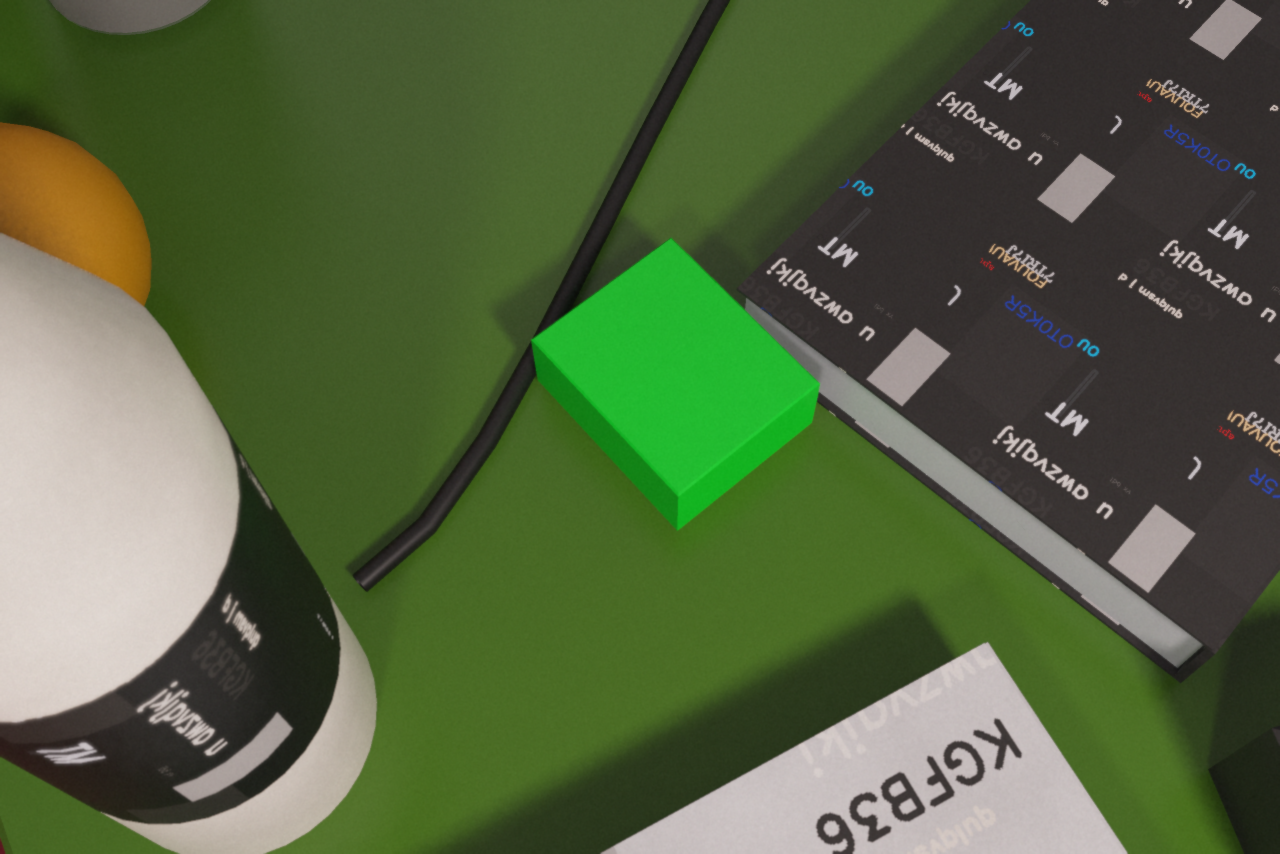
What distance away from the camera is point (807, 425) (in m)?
0.34

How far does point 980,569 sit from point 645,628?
7.7 cm

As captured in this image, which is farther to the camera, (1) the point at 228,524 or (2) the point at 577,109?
(2) the point at 577,109

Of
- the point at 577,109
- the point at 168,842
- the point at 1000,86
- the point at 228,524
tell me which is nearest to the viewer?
the point at 228,524

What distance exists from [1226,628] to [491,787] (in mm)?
155

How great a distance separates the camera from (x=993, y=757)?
0.29 m

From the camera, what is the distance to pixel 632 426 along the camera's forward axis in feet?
1.05

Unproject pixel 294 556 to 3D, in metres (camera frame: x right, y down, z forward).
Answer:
(-0.059, 0.022, 0.249)

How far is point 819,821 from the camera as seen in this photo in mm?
281

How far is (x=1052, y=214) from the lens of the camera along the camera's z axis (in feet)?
1.12

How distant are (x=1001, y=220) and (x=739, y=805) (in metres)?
0.15

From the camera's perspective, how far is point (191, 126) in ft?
1.26

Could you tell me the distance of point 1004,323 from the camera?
330 millimetres

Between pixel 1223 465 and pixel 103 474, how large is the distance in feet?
0.77

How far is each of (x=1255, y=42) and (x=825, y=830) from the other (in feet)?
0.74

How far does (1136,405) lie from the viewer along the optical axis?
32.0 cm

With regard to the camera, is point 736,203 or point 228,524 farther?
point 736,203

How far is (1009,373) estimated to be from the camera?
0.32 m

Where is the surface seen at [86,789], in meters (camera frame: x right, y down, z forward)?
(-0.091, 0.059, 0.240)

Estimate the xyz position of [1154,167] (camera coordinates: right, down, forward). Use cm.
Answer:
(12.2, -6.2, 34.7)

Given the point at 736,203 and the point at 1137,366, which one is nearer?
the point at 1137,366

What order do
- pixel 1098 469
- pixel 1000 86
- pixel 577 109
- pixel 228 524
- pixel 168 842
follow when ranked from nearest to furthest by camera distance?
pixel 228 524 → pixel 168 842 → pixel 1098 469 → pixel 1000 86 → pixel 577 109

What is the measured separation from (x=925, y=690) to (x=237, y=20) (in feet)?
0.84
